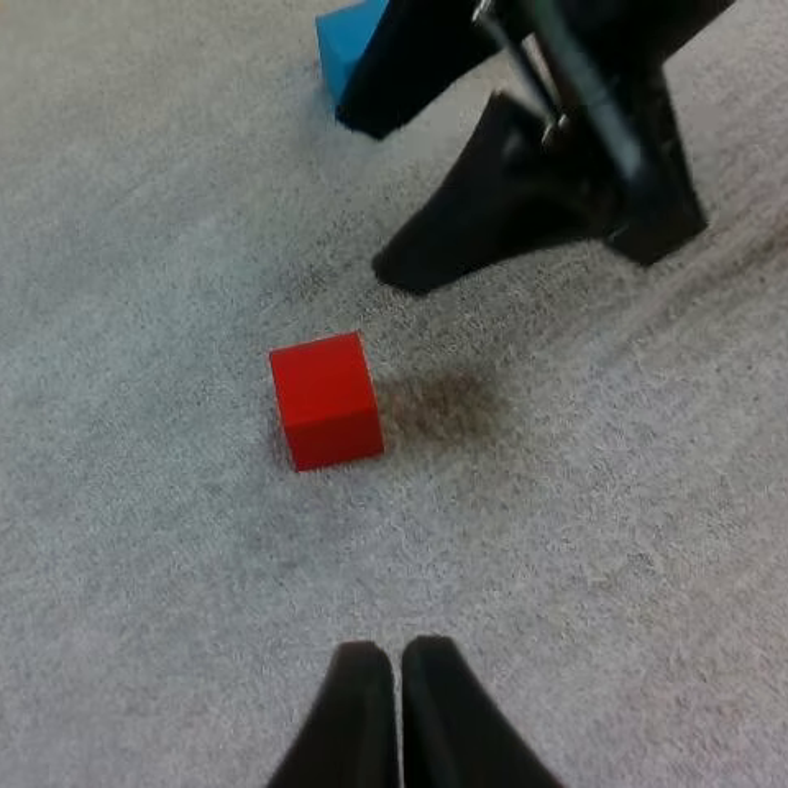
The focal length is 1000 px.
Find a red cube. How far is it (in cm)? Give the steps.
Position in the image: (322, 384)
Endpoints: (313, 341), (340, 461)
Apparent size = sqrt((340 - 313)^2 + (461 - 341)^2) = 123 px
Real size: about 5.1 cm
Distance from the camera = focal length * real size / apparent size = 1000 * 5.1 / 123 = 41.5 cm
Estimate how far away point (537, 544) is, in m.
0.393
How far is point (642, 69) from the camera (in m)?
0.258
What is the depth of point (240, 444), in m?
0.433
